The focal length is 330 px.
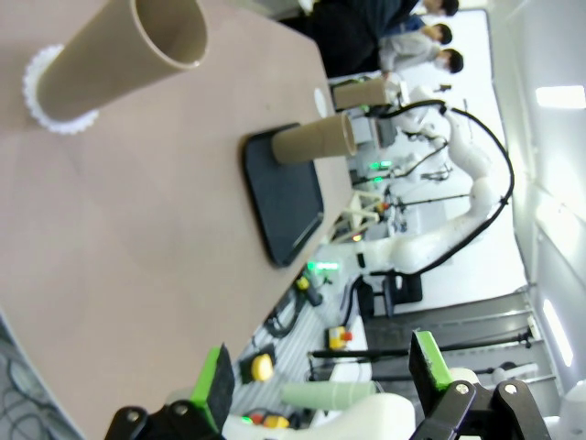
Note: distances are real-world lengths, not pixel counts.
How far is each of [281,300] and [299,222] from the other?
281 millimetres

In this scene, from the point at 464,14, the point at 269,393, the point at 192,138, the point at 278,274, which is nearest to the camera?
the point at 192,138

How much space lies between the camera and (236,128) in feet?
1.839

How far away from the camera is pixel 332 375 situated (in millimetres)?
1140

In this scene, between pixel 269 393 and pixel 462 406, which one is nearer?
pixel 462 406

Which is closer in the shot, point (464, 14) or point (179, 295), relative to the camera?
point (179, 295)

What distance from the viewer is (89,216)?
0.946 feet

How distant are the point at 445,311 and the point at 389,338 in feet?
3.590

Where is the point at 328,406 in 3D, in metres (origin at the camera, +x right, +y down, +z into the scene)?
(0.098, 0.498, 0.824)

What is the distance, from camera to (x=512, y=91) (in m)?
3.321

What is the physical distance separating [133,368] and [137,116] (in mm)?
288

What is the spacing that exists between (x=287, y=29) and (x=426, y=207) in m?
2.201

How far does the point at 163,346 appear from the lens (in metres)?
0.356

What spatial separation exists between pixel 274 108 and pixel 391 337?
3314 millimetres

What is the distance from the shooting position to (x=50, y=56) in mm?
238

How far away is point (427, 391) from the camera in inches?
3.77

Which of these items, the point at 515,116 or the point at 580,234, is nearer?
the point at 580,234

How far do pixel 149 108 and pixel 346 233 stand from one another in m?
2.042

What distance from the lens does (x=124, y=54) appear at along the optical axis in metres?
0.186

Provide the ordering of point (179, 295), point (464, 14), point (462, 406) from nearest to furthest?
point (462, 406), point (179, 295), point (464, 14)

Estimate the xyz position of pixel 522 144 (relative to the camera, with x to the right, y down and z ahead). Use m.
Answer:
(3.073, -1.081, 3.635)

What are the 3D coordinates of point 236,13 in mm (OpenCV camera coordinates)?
(-116, -438, 589)

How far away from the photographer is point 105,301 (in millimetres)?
294
